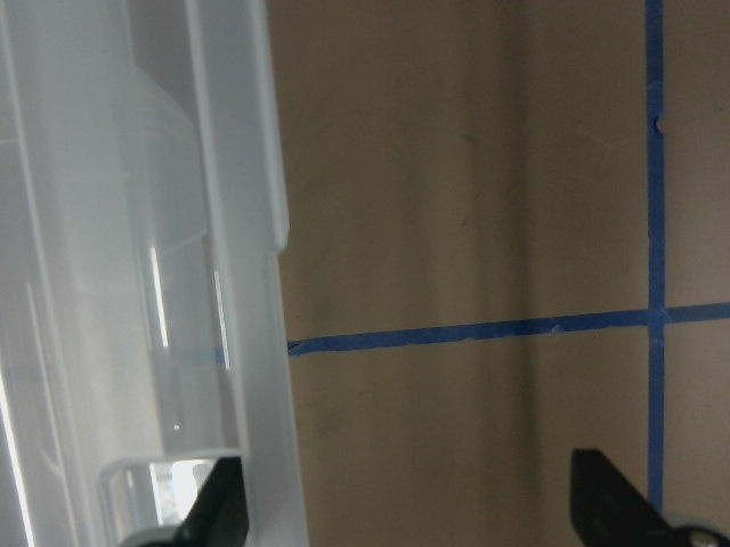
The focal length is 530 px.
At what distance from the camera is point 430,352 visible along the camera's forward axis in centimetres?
32.5

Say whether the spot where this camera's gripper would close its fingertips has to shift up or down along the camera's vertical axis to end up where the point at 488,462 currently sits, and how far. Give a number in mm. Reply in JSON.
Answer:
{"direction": "down", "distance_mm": 62}

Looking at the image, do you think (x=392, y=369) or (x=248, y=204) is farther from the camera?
(x=392, y=369)

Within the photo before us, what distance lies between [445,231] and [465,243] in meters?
0.014

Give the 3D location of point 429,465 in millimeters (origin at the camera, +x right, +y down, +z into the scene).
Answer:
(39, 122, 337)

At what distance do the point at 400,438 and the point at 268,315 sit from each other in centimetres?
15.9

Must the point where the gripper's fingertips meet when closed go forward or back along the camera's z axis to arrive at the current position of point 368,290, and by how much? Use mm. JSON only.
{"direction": "forward", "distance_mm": 159}

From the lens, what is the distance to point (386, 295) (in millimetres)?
319

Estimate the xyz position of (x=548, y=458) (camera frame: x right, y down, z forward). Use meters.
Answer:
(0.115, 0.118, 0.337)

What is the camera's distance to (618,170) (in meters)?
0.310

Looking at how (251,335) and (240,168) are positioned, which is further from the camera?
(240,168)

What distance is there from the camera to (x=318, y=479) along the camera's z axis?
337mm

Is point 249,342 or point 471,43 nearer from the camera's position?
point 249,342

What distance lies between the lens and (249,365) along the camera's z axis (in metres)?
0.192

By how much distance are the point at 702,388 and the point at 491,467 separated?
0.141 meters

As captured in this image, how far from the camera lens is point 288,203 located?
0.310 metres

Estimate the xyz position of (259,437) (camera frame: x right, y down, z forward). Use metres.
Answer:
(-0.036, 0.054, 0.175)

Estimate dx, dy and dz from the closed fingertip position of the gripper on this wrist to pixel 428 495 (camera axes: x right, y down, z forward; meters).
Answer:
(0.027, 0.085, 0.180)

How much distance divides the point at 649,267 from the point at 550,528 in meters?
0.179

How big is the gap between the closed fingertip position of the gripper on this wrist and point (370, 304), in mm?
165

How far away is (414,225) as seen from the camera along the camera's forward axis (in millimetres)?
313

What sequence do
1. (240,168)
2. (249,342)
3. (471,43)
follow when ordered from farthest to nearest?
(471,43), (240,168), (249,342)

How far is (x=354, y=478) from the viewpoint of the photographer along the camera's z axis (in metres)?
0.337

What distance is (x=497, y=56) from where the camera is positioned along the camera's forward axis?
300 mm

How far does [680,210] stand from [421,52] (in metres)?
0.179

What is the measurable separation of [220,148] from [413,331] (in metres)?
0.156

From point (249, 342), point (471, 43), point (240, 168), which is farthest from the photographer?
point (471, 43)
